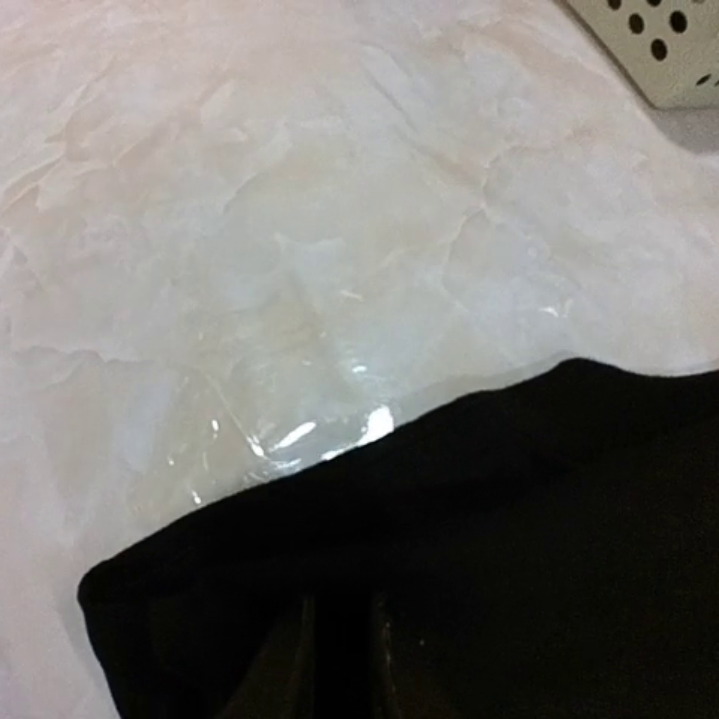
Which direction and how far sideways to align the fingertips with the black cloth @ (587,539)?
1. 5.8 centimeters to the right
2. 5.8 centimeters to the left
1. 5.8 centimeters to the right
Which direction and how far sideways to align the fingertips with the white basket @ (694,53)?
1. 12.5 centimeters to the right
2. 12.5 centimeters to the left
1. 12.5 centimeters to the right
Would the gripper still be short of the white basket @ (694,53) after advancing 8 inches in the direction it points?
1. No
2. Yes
1. No
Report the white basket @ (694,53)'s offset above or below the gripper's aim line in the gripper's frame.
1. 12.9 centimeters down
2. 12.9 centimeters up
2. 12.9 centimeters up
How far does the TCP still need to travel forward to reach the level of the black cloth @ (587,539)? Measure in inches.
0.6 inches
